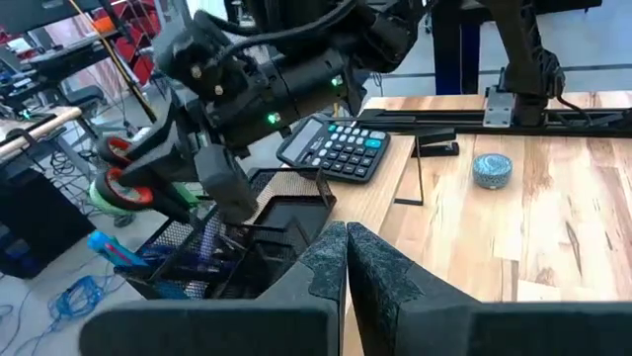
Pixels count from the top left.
What's the depth of pixel [145, 114] in this frame?
approx. 3.14 m

What's the depth of pixel [544, 152] in this frame?
approx. 0.60 m

how far away is pixel [327, 100] from the camera in this shot
approx. 0.27 m

I want to know how far pixel [611, 126] is from the camera.
approx. 0.59 m

How far does pixel [108, 125] lie from the point of view of this shot?
approx. 3.25 m

Work out how far pixel [599, 34] is from the camera's viewpoint.
approx. 2.47 m

What's the range from the camera to pixel [135, 237]?
approx. 1.89 m

